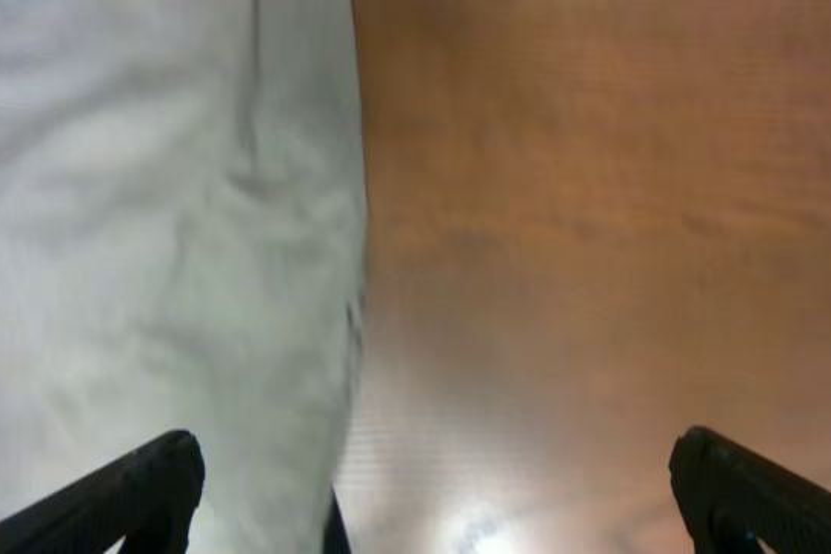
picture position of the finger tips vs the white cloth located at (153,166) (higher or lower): lower
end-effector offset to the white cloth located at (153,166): left: 16.1 centimeters, up: 0.6 centimeters and forward: 20.6 centimeters
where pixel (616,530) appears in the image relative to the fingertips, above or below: below
